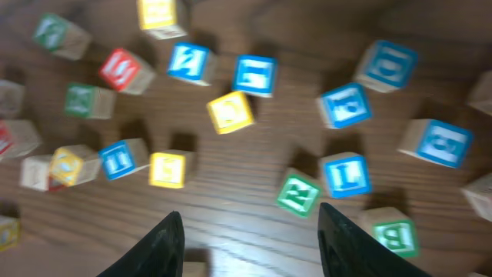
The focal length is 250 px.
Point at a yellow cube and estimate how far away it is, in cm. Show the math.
Pixel: (229, 110)
Edges: (212, 119), (249, 105)
Span in the image = √((249 - 212)² + (119 - 105)²) = 40 px
Physical span ≈ 3.4 cm
Depth = focal length × physical span / span in the image = 250 × 3.4 / 40 = 21.2 cm
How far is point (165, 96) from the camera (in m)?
0.255
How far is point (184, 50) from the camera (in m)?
0.218
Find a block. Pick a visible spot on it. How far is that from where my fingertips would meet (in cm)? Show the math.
Where the fingertips would meet: pixel (242, 229), depth ≈ 9.5 cm
Block: pixel (436, 141), depth ≈ 19.0 cm
Ahead = object depth - fingertip depth = 19.0 - 9.5 = 9.5 cm
Right of the fingertips ≈ 14.9 cm
Down from the fingertips ≈ -3.1 cm
Total distance = √(ahead² + right² + down²) = √(9.5² + 14.9² + (-3.1)²) = 17.9 cm
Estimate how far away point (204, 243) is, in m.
0.255
